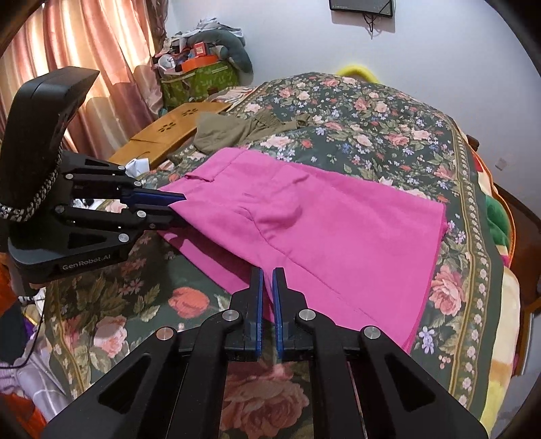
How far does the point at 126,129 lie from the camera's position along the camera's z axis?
1302 millimetres

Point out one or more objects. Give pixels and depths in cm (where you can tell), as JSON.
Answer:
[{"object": "border strip", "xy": [473, 209]}, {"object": "wooden lap table", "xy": [169, 132], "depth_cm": 68.8}, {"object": "pants", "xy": [321, 230], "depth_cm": 20.7}]

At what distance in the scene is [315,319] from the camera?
0.07m

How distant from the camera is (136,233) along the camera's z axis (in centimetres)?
11.7

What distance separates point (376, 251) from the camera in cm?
19.0

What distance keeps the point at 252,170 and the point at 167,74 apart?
1710 mm

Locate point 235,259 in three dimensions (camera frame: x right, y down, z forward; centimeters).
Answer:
(-2.2, 2.8, 15.9)

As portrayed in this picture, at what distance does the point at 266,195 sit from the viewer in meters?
0.24

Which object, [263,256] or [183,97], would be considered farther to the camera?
[183,97]

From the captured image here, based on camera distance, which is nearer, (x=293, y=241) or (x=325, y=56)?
(x=293, y=241)

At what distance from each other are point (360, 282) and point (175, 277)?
154mm

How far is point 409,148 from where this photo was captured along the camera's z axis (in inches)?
14.36

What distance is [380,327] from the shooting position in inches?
5.26

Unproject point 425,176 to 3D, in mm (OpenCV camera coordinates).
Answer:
(303, -90, 302)

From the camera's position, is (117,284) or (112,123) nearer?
(117,284)

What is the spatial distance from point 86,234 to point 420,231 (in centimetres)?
30.9

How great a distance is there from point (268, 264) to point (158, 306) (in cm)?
9.0

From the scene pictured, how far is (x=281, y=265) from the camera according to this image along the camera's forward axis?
0.540 ft
